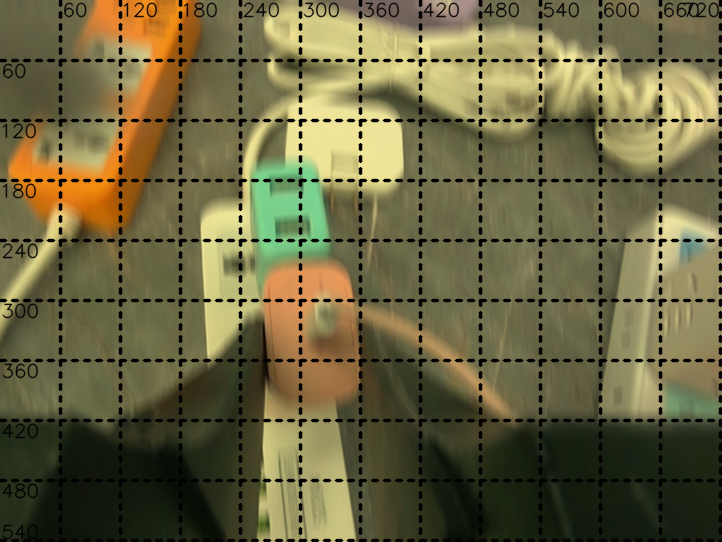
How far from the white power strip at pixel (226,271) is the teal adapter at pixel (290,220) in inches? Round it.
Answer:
2 in.
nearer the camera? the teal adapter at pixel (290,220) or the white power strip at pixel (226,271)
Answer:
The teal adapter.
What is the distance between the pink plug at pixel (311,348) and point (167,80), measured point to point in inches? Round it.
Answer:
8 in.
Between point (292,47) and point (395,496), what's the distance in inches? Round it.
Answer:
10 in.
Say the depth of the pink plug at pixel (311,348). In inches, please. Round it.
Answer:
5 in.
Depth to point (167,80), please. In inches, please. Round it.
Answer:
10 in.
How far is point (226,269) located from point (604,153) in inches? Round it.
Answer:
10 in.
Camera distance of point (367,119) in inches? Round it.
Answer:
11 in.
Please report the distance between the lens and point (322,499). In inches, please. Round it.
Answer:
7 in.
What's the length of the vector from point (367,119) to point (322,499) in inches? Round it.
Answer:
8 in.
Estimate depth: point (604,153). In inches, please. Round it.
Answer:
13 in.
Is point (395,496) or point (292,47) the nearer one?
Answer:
Point (395,496).
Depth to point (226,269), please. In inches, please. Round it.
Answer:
8 in.
